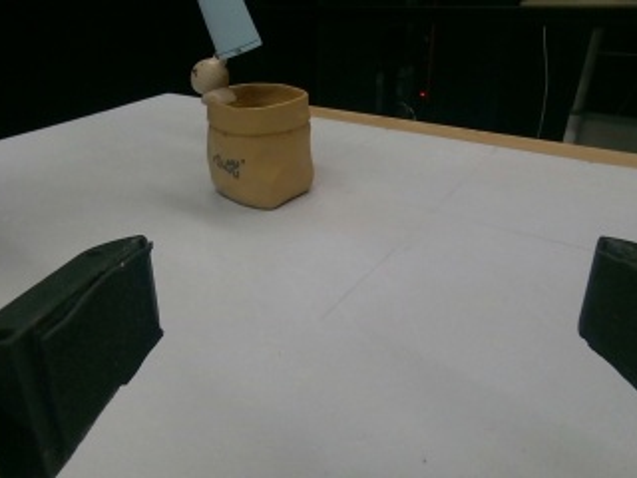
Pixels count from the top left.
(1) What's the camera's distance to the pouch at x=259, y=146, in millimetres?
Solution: Approximately 300 millimetres
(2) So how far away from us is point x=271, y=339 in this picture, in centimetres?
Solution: Approximately 20.9 centimetres
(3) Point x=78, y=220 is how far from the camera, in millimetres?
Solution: Approximately 330 millimetres
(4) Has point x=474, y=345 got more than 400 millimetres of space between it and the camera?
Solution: No
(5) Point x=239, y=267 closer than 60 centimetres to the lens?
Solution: Yes
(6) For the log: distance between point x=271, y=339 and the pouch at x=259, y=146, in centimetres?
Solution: Approximately 14.6 centimetres
